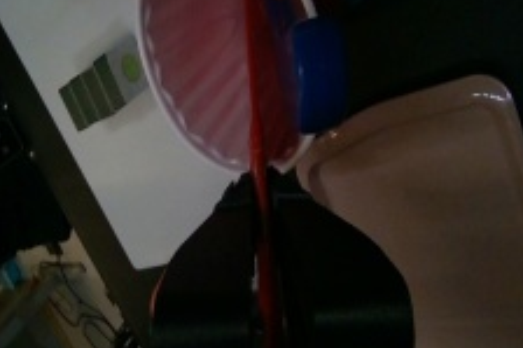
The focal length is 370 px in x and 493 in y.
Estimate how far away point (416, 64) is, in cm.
23.9
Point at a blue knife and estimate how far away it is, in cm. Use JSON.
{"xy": [309, 61], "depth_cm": 10.6}
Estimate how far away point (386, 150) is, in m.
0.269
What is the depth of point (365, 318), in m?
0.067
